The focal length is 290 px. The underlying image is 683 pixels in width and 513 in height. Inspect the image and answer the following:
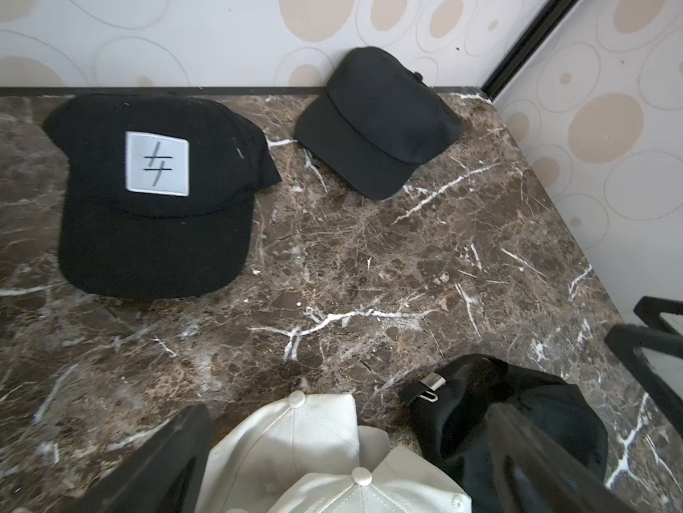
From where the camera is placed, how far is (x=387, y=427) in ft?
0.968

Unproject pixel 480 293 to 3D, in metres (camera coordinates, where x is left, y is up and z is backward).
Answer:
(-0.194, -0.048, -0.394)

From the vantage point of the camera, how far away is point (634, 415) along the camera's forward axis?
394 millimetres

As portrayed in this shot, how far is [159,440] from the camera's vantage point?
7.7 cm

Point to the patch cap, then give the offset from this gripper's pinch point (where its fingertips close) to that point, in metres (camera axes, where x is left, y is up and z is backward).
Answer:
(154,196), offset (0.175, 0.102, -0.172)

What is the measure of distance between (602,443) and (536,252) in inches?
10.43

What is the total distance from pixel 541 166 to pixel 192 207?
2.143 ft

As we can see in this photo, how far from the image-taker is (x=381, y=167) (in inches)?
15.87

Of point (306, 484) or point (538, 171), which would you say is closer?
point (306, 484)

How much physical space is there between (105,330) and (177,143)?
169mm

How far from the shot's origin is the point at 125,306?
26.7 centimetres

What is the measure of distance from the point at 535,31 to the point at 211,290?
0.691 m

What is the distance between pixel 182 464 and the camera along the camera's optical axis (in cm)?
8.1

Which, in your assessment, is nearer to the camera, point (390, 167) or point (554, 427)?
point (554, 427)

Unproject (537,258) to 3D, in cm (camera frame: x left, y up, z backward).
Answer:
(-31.5, -0.3, -45.3)

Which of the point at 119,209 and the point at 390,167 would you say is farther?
the point at 390,167

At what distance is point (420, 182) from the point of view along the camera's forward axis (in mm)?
439

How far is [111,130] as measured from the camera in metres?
0.255
